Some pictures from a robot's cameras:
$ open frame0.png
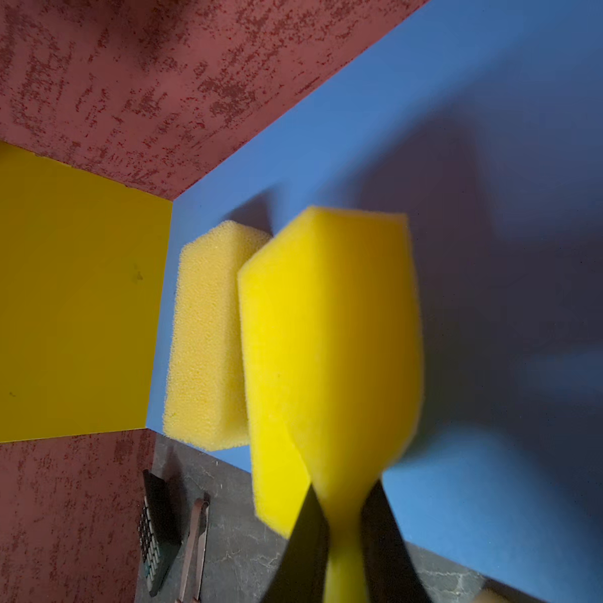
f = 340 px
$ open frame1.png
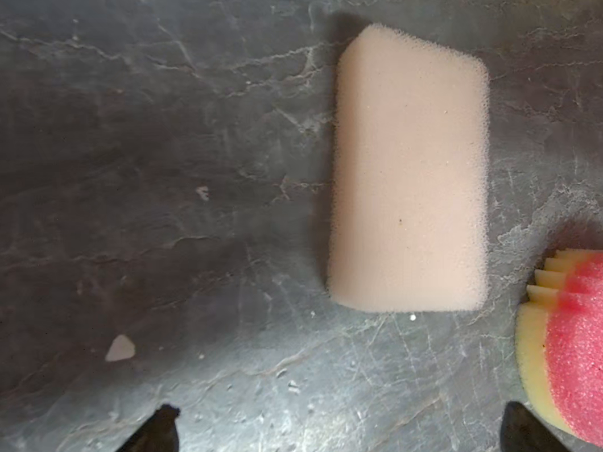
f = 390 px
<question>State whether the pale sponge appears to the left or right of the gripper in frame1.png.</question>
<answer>right</answer>
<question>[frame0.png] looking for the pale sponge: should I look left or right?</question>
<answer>left</answer>
